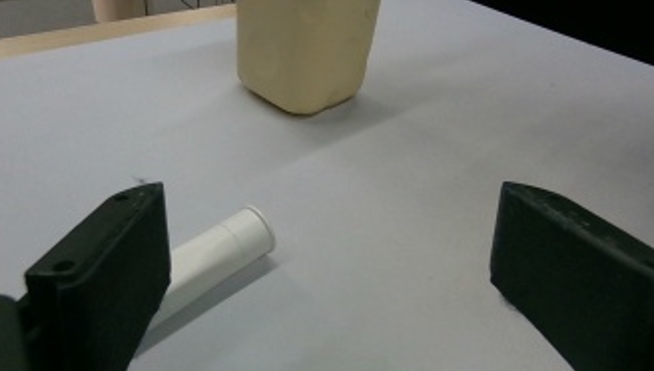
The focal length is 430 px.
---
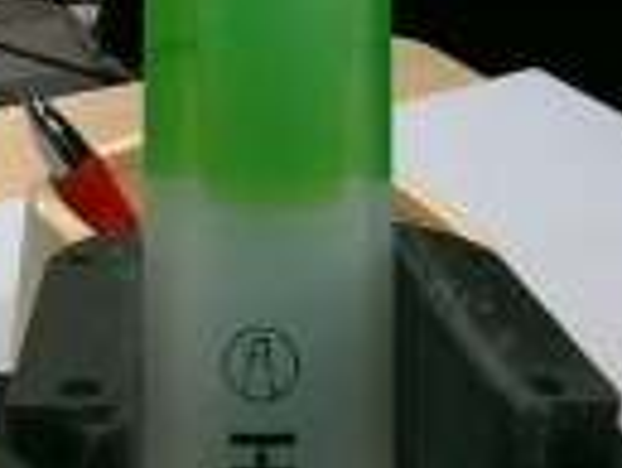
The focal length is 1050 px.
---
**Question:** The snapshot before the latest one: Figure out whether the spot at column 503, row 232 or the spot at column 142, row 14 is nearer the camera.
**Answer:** The spot at column 503, row 232.

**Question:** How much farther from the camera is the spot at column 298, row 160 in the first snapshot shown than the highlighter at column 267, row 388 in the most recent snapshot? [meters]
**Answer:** 0.198 m.

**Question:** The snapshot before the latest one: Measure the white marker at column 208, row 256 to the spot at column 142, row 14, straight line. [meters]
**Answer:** 1.723 m.

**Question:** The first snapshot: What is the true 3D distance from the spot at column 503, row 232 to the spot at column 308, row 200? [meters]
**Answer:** 0.170 m.

